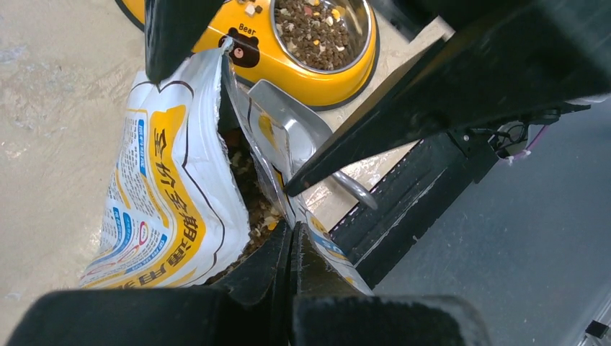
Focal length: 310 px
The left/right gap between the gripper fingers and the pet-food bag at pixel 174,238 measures 73 millimeters to the left.
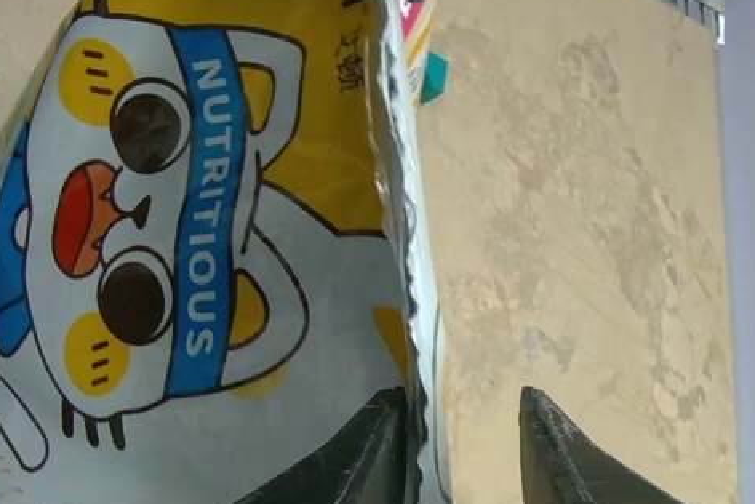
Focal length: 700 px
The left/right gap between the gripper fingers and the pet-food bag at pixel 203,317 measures 68 millimeters to the left.
